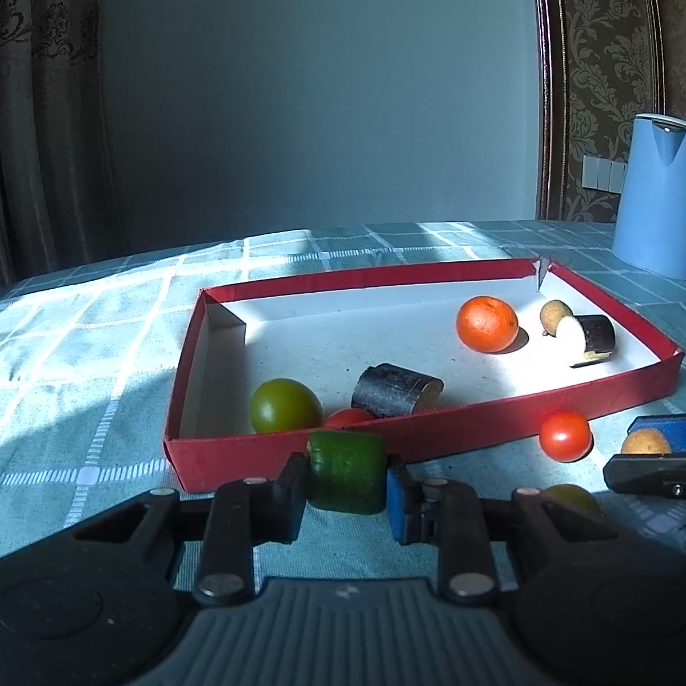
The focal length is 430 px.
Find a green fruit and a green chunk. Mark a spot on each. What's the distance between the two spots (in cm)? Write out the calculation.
Green fruit: pixel (284, 405), depth ≈ 19.8 cm
Green chunk: pixel (347, 462), depth ≈ 13.5 cm
Offset in the image plane ≈ 3.2 cm
Depth offset = 19.8 - 13.5 = 6.3 cm
Total distance = √(offset in the image plane² + depth offset²) = √(3.2² + 6.3²) = 7.1 cm
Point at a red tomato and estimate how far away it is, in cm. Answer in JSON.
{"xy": [566, 439], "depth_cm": 18.9}
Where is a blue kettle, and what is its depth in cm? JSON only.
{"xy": [659, 230], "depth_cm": 45.8}
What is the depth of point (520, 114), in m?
0.946
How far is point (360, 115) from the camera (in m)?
1.000
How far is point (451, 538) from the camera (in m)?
0.075
